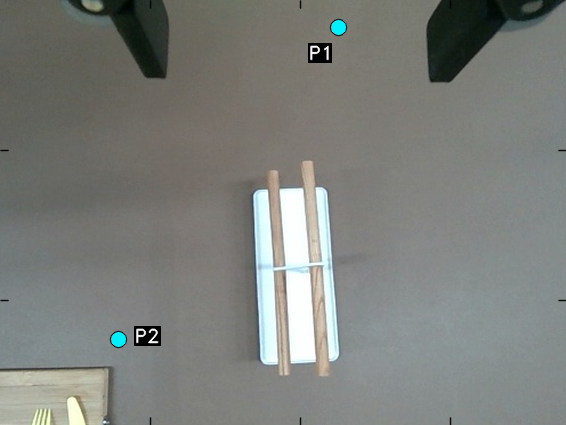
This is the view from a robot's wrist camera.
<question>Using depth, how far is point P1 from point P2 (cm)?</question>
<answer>Around 56.5 cm.</answer>
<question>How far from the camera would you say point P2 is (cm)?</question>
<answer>Roughly 58.7 cm from the viewpoint.</answer>
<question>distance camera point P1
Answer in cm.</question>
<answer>Approximately 69.7 cm.</answer>
